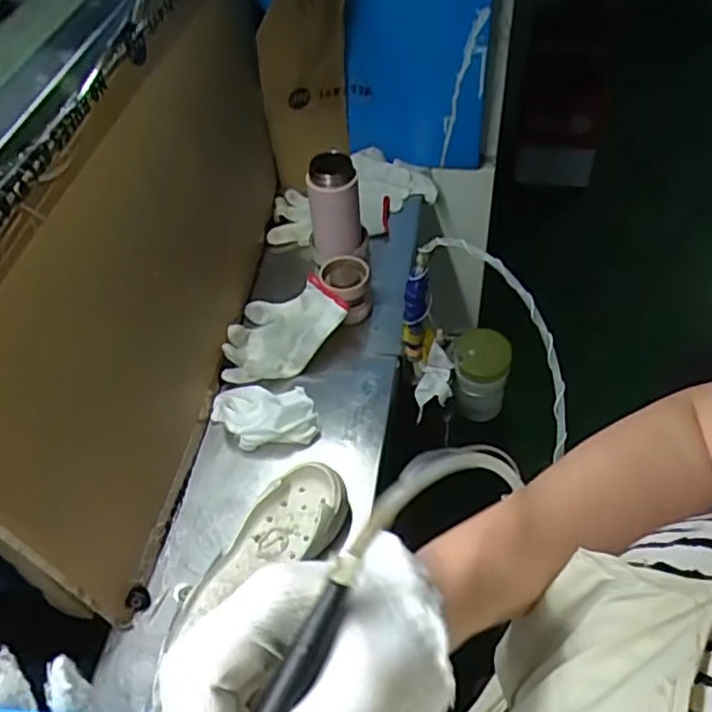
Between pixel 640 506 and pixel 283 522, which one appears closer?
pixel 640 506

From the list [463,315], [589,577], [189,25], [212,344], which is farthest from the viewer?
[463,315]

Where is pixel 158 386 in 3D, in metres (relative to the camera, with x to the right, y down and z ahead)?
(-0.235, 0.036, 0.790)

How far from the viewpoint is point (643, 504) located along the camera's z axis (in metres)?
0.313

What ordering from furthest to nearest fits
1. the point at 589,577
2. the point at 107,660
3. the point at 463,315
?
the point at 463,315
the point at 107,660
the point at 589,577

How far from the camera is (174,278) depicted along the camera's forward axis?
0.836 metres

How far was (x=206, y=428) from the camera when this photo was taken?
0.811 meters

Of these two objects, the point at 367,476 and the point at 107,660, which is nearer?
the point at 107,660

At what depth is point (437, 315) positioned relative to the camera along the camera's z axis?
1.176 meters

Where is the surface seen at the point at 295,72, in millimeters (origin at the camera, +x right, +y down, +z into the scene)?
(-85, -398, 931)

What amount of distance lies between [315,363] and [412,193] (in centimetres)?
39.0

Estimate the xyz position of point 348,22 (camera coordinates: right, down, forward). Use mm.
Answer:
(-11, -465, 924)

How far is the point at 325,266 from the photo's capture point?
0.899m

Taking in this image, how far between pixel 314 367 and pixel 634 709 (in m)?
0.665

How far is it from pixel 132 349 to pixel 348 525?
32.9cm

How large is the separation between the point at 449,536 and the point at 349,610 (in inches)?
3.13

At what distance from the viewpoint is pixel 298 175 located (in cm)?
107.4

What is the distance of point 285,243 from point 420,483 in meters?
0.801

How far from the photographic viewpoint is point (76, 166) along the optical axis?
20.38 inches

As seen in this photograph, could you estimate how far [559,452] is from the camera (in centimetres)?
58.2

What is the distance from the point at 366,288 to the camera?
2.874ft

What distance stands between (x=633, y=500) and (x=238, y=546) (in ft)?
1.486

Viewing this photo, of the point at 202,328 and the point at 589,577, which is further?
the point at 202,328
